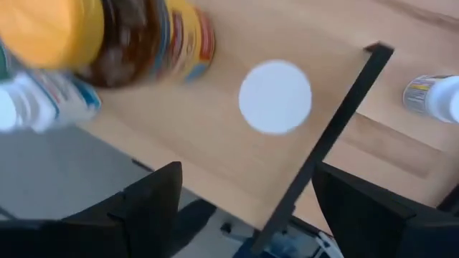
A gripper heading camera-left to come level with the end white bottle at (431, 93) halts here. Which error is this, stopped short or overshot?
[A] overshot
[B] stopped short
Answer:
A
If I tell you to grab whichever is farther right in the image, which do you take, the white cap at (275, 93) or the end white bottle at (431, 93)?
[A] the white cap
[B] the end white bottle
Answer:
B
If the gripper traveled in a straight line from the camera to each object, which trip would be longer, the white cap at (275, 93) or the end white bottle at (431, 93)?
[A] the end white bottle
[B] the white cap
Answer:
A
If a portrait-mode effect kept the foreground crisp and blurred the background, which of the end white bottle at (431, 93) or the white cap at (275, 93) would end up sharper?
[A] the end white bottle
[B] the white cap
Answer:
B
